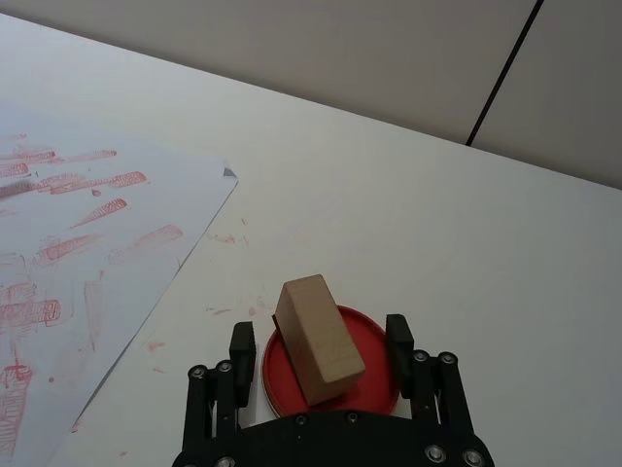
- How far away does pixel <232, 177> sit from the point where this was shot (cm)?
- 27.2 centimeters
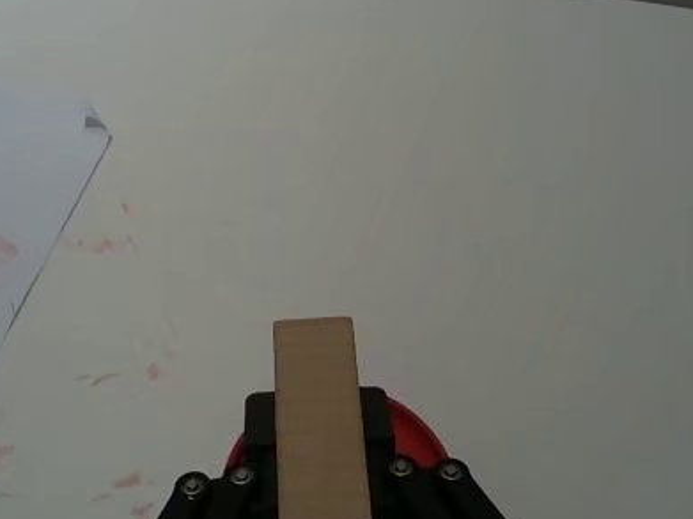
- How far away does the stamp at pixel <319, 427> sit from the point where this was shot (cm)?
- 14.7 centimeters
